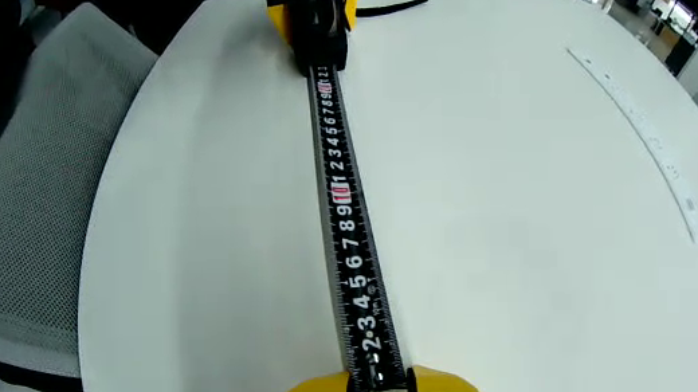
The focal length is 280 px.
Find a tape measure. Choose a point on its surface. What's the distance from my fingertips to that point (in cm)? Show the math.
Where the fingertips would meet: pixel (392, 365), depth: about 12.5 cm
Tape measure: pixel (365, 324), depth: about 11.8 cm
Forward = object depth - fingertip depth = 11.8 - 12.5 = -0.7 cm
Right of the fingertips: about -1.2 cm
Down from the fingertips: about -2.4 cm
Distance = sqrt(forward^2 + right^2 + down^2) = sqrt((-0.7)^2 + (-1.2)^2 + (-2.4)^2) = 2.8 cm
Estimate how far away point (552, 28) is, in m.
0.304
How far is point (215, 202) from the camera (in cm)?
16.0
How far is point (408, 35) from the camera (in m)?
0.244
